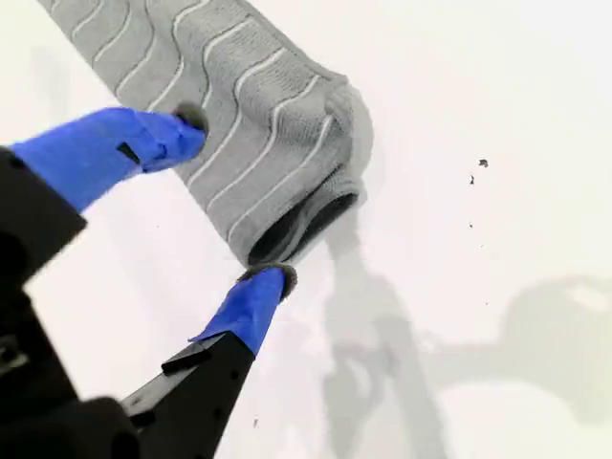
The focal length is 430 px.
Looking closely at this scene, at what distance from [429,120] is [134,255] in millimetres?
206

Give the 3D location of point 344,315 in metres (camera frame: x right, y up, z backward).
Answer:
(0.019, -0.046, -0.231)

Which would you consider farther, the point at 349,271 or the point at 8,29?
the point at 8,29

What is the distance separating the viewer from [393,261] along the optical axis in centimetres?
21.5

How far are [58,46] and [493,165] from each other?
293 mm

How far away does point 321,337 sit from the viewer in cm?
23.9

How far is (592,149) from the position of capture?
0.169 m

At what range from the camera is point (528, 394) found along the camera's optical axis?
19.0cm

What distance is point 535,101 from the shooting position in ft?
0.574

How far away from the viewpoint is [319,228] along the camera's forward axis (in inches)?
8.85

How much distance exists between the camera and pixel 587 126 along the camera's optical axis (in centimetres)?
16.8

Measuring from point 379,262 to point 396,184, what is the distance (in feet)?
0.133

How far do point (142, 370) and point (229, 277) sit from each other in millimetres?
107

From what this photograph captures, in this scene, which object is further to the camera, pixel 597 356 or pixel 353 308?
pixel 353 308

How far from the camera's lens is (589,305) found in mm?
174

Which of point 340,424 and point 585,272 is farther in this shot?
point 340,424

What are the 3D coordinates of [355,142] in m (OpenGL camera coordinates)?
(0.023, 0.043, -0.214)
